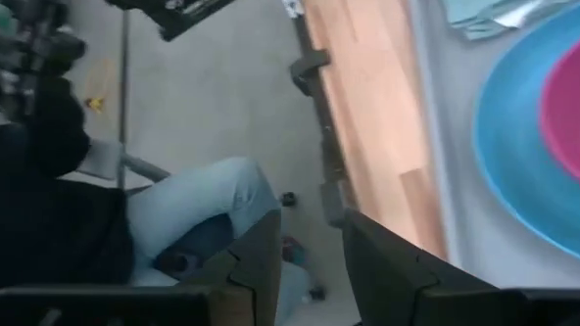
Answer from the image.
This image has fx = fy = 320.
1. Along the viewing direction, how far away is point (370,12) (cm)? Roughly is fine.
44
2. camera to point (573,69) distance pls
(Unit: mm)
257
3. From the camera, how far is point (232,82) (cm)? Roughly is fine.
164
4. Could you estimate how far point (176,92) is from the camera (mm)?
1840
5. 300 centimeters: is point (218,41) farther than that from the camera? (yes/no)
no
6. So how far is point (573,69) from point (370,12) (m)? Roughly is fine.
0.25
